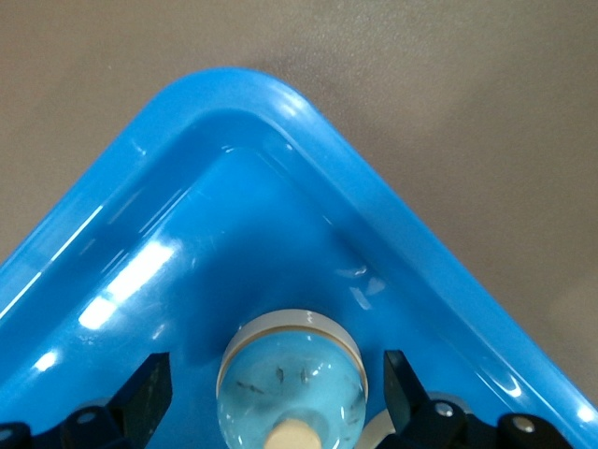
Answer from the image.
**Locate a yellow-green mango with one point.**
not in view

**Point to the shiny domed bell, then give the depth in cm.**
(291,382), 13 centimeters

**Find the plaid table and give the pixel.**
not found

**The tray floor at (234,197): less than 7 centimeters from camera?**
no

